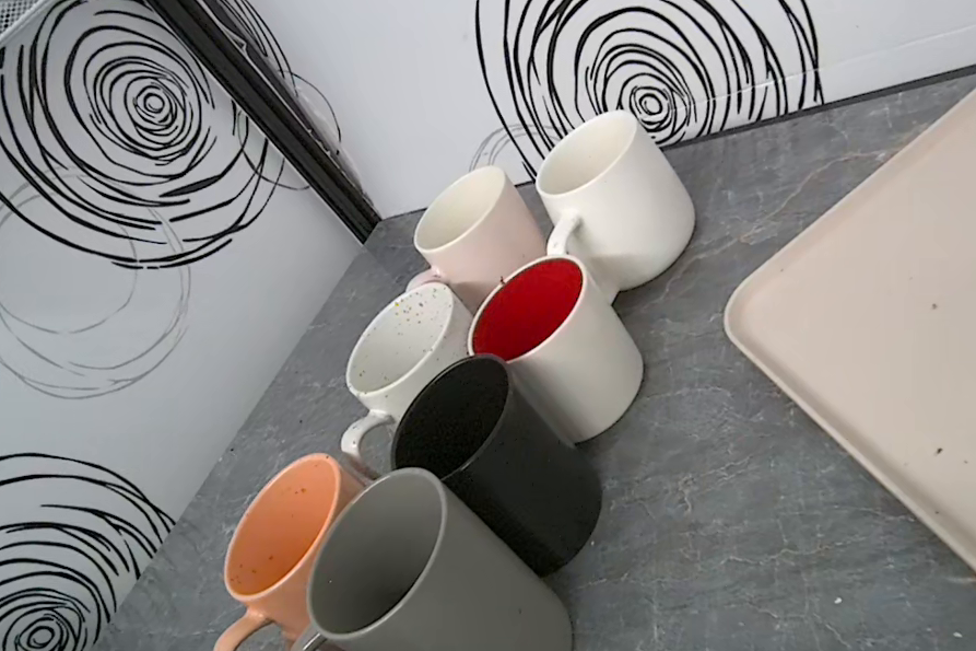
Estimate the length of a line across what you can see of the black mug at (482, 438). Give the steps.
Physical size: about 12.2 cm
Edges: (419, 391), (595, 524)
Size in pixels = sqrt((595 - 419)^2 + (524 - 391)^2) = 221 px
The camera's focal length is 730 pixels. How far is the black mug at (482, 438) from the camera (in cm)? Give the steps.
Distance = focal length * physical size / size in pixels = 730 * 12.2 / 221 = 40.3 cm
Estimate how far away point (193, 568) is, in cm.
64.6
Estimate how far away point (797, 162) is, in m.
0.511
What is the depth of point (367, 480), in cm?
45.4
